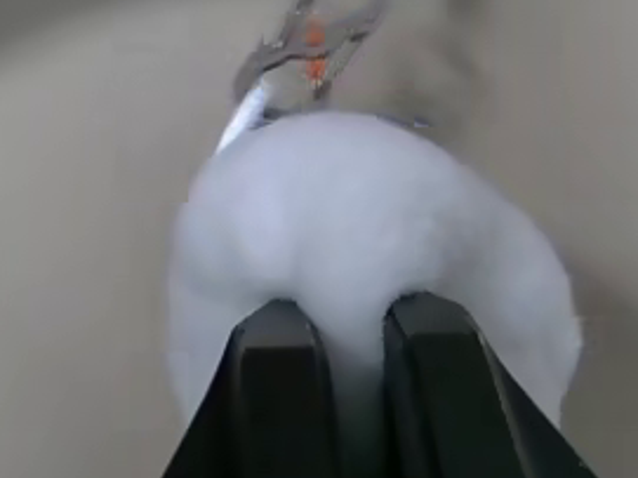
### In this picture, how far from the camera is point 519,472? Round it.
0.07 metres

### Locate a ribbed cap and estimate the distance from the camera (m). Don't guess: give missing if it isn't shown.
missing

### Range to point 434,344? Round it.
0.08 metres

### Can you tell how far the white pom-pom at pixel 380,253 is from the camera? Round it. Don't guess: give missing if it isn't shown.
0.09 metres

